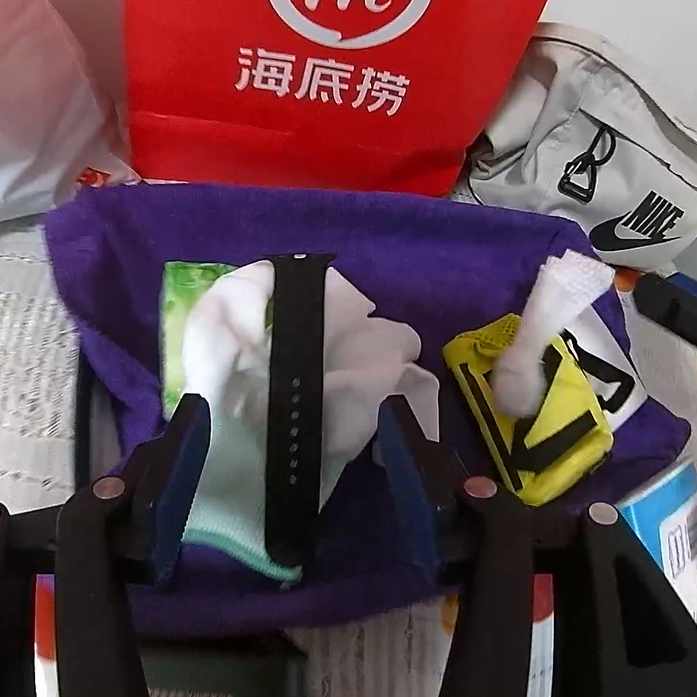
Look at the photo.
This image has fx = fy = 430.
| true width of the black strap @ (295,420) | 20 millimeters |
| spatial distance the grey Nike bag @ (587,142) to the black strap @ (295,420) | 293 millimeters |
